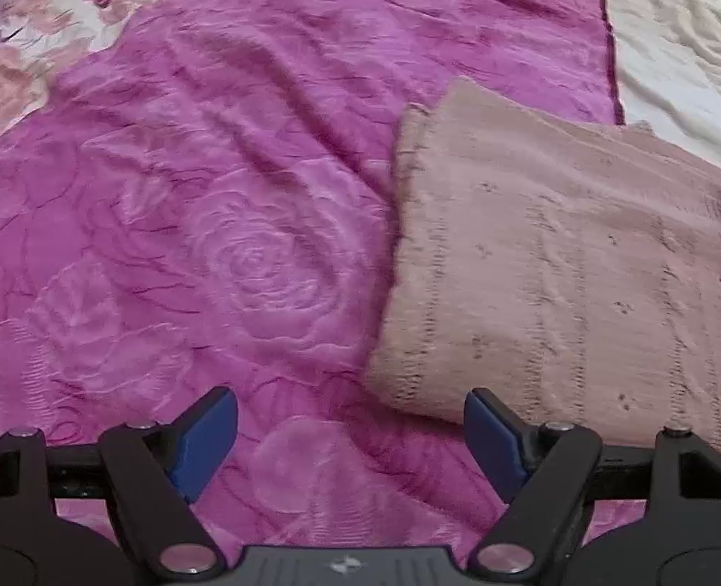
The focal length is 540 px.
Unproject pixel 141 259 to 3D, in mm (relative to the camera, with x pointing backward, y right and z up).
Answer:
(-247, -107, 16)

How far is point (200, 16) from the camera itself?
406 mm

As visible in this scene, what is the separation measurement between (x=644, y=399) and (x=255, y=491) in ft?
0.544

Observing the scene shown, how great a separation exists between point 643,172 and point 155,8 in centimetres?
43.0

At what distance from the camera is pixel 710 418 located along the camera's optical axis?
202 millimetres

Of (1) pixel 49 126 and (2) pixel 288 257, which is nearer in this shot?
(2) pixel 288 257

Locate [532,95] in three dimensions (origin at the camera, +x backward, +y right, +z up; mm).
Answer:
(-374, 131, 149)

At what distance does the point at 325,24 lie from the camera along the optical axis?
39.7 cm

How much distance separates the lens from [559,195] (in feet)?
0.933

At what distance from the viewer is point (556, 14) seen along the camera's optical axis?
0.472 m

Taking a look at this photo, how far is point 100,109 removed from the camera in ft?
1.016

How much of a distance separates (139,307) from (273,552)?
193mm

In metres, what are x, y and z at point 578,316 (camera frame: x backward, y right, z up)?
(-0.231, 0.099, -0.011)

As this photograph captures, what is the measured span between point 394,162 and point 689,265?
0.596 ft

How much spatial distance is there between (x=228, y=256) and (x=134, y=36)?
0.254 meters

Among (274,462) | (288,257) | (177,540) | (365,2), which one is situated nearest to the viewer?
(177,540)

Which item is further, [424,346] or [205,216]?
[205,216]

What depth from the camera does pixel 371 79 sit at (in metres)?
0.346

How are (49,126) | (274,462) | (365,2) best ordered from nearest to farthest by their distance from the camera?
(274,462)
(49,126)
(365,2)

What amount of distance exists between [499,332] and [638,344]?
77 millimetres

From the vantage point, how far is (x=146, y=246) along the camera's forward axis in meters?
0.252

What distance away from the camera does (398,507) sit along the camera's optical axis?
0.189 m

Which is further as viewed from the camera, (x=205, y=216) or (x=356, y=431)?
(x=205, y=216)
